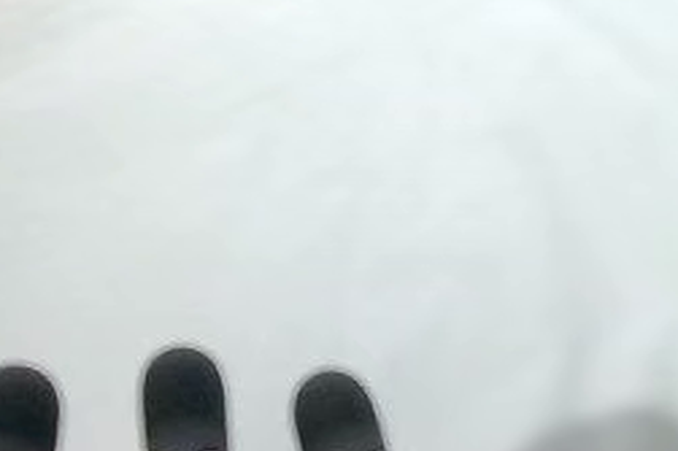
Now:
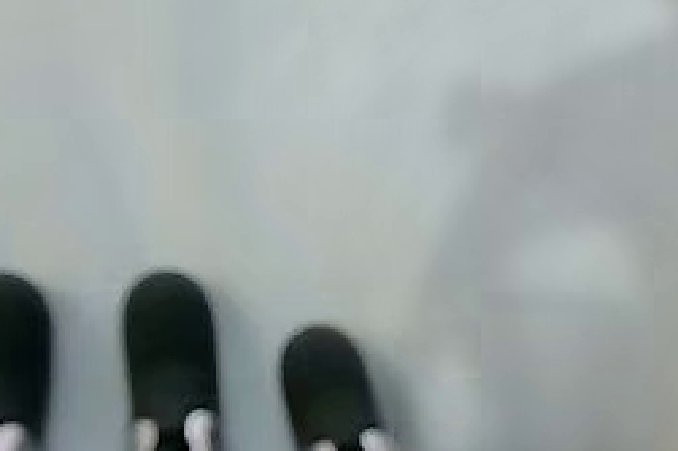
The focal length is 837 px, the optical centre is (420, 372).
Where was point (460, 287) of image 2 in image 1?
out of view
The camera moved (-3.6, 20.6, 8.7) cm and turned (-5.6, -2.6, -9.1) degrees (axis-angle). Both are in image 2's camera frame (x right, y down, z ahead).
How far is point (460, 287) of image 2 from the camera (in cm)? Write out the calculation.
Match in image 1: out of view, so can't triangulate
Depth ≈ 13.3 cm
